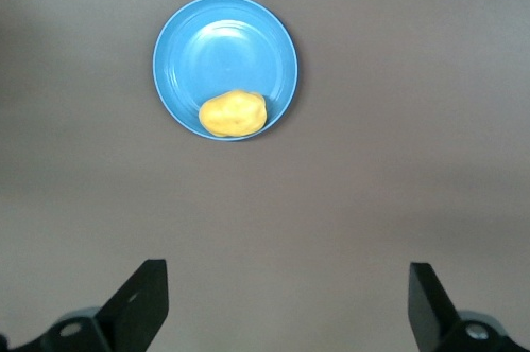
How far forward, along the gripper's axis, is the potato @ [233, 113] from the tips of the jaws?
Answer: ~38.7 centimeters
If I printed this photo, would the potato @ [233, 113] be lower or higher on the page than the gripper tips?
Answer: higher
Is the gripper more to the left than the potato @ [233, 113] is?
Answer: no
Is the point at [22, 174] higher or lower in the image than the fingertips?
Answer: higher
